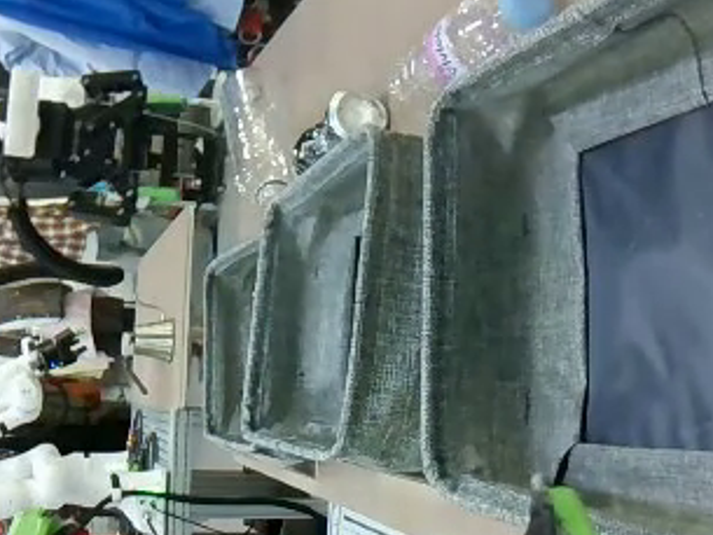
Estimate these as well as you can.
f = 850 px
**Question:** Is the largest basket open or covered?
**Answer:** Open

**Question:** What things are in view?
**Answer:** Grey fabric baskets, clear plastic bottles, a metal cup and robot equipment are in view around tables.

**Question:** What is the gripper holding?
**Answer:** Nothing that can be seen

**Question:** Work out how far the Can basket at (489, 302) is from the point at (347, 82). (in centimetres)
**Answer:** 45.3

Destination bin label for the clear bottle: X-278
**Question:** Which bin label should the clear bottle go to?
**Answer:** X-278

